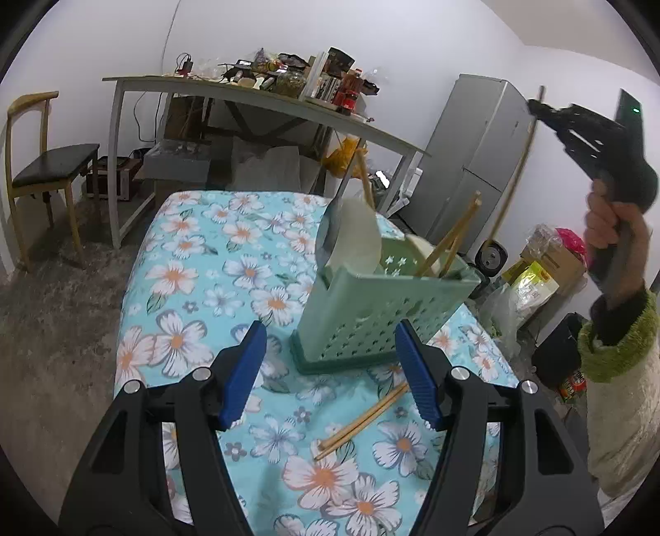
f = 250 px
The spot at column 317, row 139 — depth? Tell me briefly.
About 1.70m from the camera.

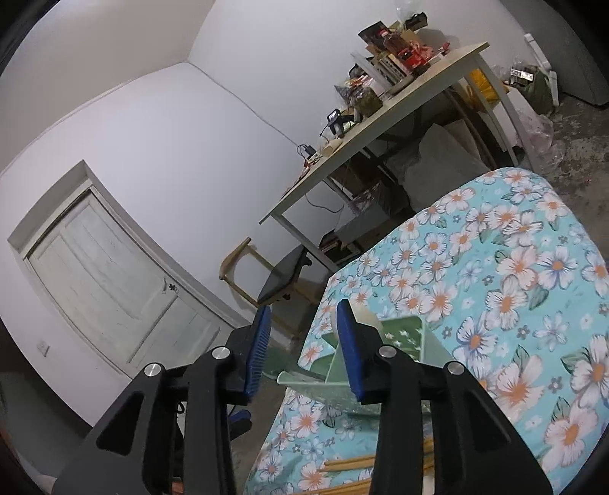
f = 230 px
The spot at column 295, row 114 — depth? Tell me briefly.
About 1.99m from the camera.

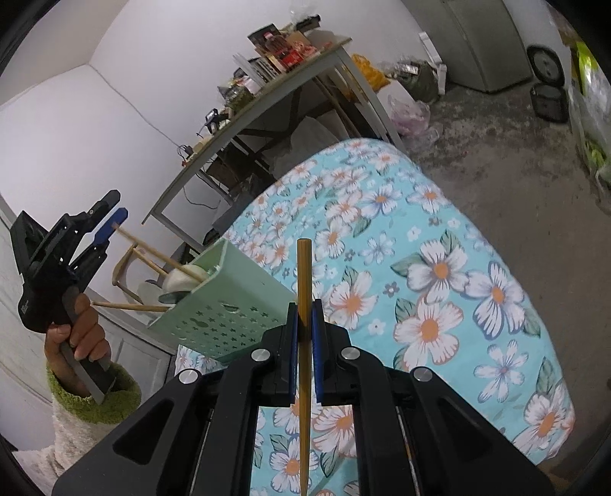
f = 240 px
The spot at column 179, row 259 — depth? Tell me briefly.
About 1.23m from the camera.

